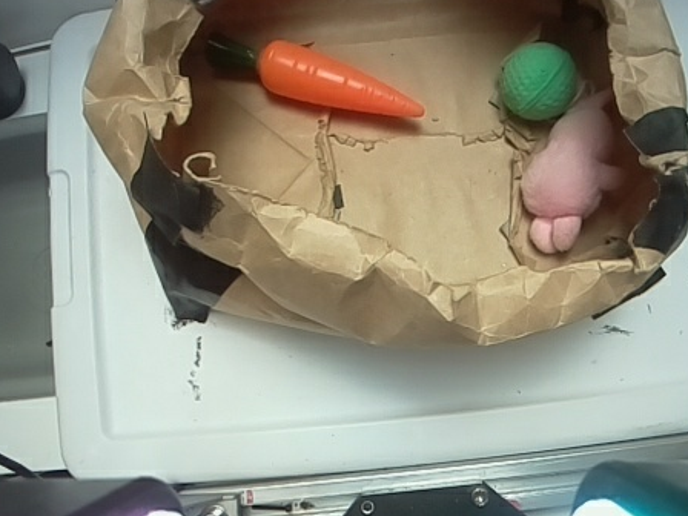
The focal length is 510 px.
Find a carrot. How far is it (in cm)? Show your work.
Position in the image: (334, 77)
Edge pixels: (206, 50), (418, 103)
Size in the image = sqrt((418 - 206)^2 + (103 - 50)^2) = 219 px
Real size: about 12.9 cm
Depth = focal length * real size / size in the image = 510 * 12.9 / 219 = 30.0 cm
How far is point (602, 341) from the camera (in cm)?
29.1
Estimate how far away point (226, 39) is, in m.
0.29
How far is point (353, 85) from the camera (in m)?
0.28
